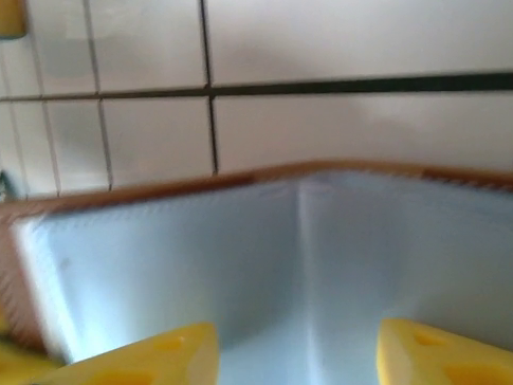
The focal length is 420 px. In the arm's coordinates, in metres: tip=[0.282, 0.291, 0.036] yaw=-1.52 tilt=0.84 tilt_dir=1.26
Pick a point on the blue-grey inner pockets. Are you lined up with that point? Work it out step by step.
Blue-grey inner pockets: at (299, 259)
Spot straight below the gripper: (344, 316)
Error right in the image ~ -0.011 m
Error up in the image ~ 0.013 m
Image right, in the arm's axes = (cos(yaw), sin(yaw)) = (cos(-1.52), sin(-1.52)) = (0.051, -0.999)
Image up, in the arm's axes = (-sin(yaw), cos(yaw)) = (0.999, 0.051)
Move = error right * image right + error up * image up = -0.011 * (0.051, -0.999) + 0.013 * (0.999, 0.051) = (0.012, 0.012) m
Goal = tip + move = (0.282, 0.291) + (0.012, 0.012) = (0.294, 0.303) m
Distance to move = sqrt(0.012**2 + 0.012**2) = 0.017 m
Lined up (within 0.02 m)? 0.017 < 0.02, so yes
